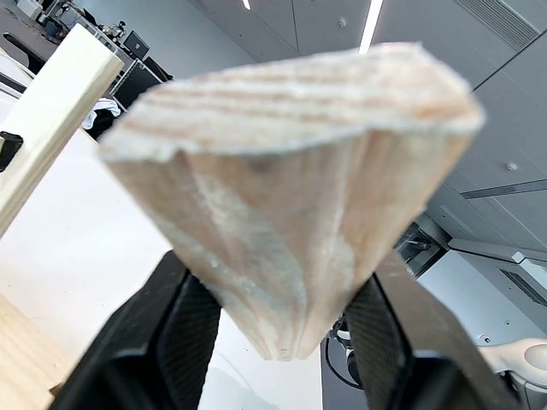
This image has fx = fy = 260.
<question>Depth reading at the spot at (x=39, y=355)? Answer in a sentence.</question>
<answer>Measured from the camera, the spot at (x=39, y=355) is 19.4 cm away.</answer>
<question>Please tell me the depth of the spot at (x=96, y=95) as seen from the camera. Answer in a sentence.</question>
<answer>The camera depth at the spot at (x=96, y=95) is 20.1 cm.</answer>
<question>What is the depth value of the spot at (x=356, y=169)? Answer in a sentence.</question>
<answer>From the viewpoint of this photo, the spot at (x=356, y=169) is 4.6 cm away.</answer>
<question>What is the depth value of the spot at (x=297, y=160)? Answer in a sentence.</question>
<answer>The range from the camera to the spot at (x=297, y=160) is 4.4 cm.</answer>
